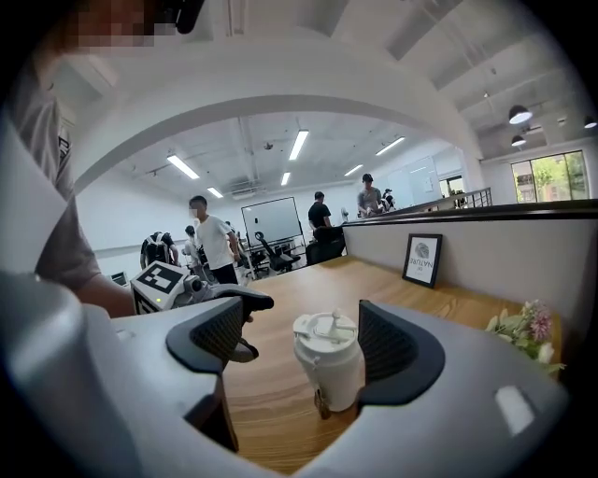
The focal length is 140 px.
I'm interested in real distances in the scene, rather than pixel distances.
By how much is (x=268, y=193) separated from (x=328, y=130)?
3289 mm

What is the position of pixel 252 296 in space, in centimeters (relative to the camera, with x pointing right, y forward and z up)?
(-7.6, 21.6, -10.3)

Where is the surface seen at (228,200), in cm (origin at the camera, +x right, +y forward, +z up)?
(-294.4, 549.3, 143.6)

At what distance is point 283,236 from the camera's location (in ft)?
10.258

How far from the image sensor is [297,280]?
84.7cm

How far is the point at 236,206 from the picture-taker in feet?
18.243

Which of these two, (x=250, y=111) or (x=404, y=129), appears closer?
(x=250, y=111)

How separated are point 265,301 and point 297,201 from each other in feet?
18.567

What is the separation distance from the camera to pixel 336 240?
1271mm

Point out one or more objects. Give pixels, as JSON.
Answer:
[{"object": "bottle", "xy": [330, 365]}]

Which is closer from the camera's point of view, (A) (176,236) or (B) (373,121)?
(B) (373,121)

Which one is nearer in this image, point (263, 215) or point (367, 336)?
point (367, 336)

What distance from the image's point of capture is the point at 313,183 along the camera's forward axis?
5.799 m

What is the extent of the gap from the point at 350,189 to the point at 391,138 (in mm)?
2675

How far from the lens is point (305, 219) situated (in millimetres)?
5704

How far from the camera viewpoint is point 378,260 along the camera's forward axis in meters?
0.775

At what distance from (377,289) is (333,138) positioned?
469.6 centimetres

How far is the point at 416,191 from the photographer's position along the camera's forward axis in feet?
12.741
